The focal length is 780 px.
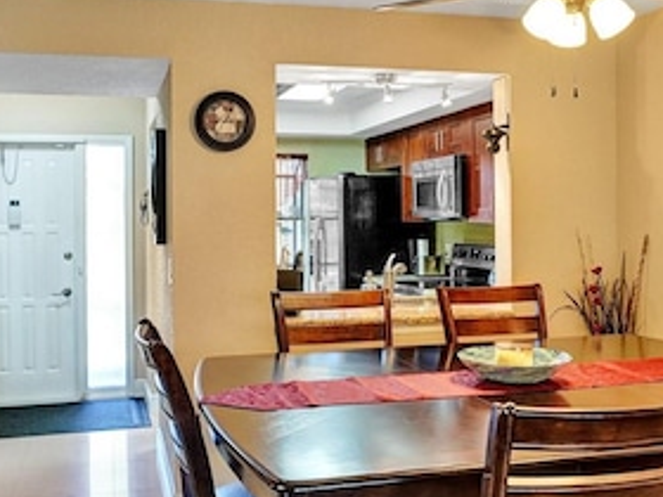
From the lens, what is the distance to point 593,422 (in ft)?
4.08

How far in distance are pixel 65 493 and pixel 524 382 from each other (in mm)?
2638

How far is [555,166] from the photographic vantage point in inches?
152

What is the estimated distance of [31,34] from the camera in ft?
10.7

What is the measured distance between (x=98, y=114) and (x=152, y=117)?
0.95m

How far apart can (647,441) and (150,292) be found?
14.4 ft

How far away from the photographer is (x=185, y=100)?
135 inches

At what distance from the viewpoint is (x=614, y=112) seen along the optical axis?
3910mm

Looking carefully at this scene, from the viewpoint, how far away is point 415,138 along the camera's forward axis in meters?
6.15

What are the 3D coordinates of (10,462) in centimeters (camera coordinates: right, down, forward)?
(-176, 117, 439)

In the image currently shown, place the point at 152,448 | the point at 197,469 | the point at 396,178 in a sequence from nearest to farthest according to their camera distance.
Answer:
the point at 197,469, the point at 152,448, the point at 396,178

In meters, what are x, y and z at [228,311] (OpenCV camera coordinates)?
(-0.46, 0.27, 3.50)

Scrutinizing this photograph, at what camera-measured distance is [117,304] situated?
587cm

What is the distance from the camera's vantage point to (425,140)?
19.5 ft

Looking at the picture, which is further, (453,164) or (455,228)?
(455,228)

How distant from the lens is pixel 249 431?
179 cm

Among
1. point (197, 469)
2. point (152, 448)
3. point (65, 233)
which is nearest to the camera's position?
point (197, 469)

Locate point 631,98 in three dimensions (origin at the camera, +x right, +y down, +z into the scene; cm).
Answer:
(149, -75, 381)

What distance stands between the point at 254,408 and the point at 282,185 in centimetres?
577

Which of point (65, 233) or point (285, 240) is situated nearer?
point (65, 233)

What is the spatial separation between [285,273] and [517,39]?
2013mm

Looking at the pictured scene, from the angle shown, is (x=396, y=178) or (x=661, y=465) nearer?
(x=661, y=465)

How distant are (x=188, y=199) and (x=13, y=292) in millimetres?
2820
